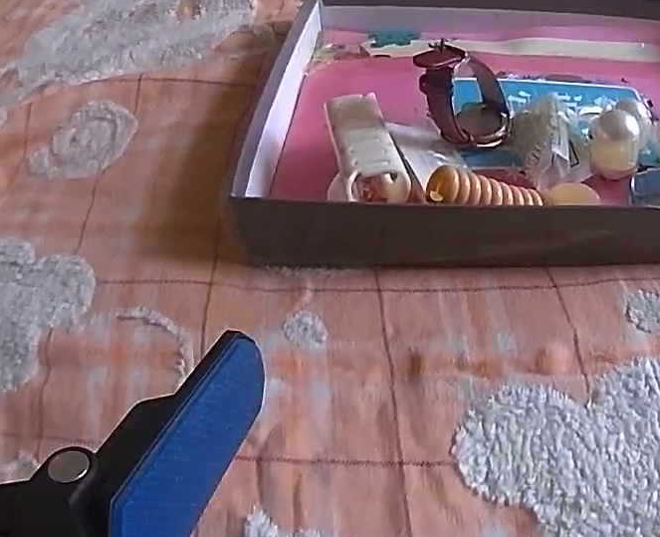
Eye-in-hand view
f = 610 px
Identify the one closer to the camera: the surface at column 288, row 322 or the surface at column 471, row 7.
The surface at column 288, row 322.
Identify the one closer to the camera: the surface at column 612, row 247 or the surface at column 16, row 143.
The surface at column 612, row 247.
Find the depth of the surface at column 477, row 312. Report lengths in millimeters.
The camera is 251 millimeters from the surface at column 477, row 312.
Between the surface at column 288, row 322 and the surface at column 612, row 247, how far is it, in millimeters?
Around 144 millimeters, point to point.
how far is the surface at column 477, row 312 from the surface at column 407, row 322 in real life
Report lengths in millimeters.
roughly 30 millimeters
